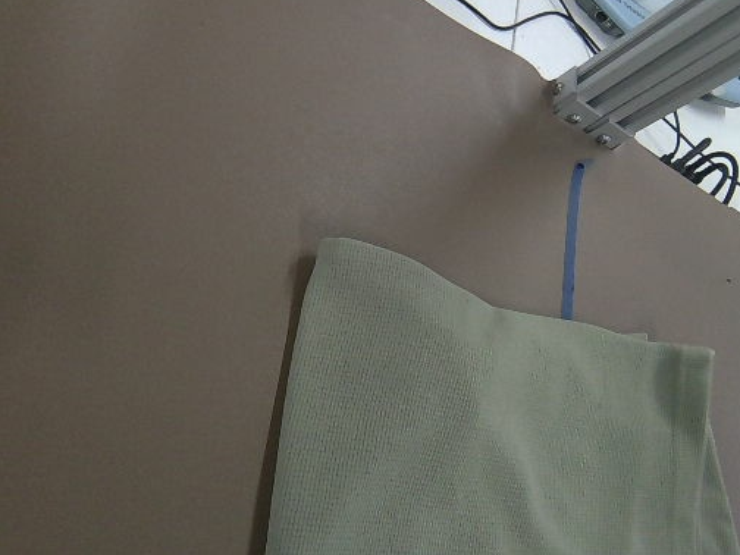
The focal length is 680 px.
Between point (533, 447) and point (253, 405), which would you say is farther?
point (533, 447)

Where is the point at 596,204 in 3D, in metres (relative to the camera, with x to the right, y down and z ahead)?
(0.169, -0.054, 0.501)

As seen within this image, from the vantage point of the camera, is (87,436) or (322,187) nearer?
(87,436)

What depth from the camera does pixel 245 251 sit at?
0.34 metres

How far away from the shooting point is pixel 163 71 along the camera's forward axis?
0.34 meters

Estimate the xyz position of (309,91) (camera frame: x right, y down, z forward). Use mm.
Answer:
(-35, -106, 390)

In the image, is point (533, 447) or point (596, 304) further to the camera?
point (596, 304)

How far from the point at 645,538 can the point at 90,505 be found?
0.33m

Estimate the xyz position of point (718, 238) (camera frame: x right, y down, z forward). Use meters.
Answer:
(0.304, -0.034, 0.582)

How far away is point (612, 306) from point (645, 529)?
0.485ft

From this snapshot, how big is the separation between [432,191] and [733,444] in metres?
0.31

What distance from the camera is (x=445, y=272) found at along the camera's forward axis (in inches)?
15.90

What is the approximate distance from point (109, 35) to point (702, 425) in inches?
17.90

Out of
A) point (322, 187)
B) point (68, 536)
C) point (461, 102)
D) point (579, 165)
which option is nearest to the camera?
point (68, 536)

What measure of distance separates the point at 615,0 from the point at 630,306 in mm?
446

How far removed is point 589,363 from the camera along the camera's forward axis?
444mm

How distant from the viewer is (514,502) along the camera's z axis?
377 mm

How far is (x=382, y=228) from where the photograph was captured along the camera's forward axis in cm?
39.0

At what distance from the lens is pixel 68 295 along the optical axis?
29.0cm

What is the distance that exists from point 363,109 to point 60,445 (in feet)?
0.80

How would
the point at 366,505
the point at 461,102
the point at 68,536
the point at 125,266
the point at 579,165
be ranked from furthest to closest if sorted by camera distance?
the point at 579,165 → the point at 461,102 → the point at 366,505 → the point at 125,266 → the point at 68,536

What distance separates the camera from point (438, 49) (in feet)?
1.51

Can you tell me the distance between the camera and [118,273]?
11.95 inches
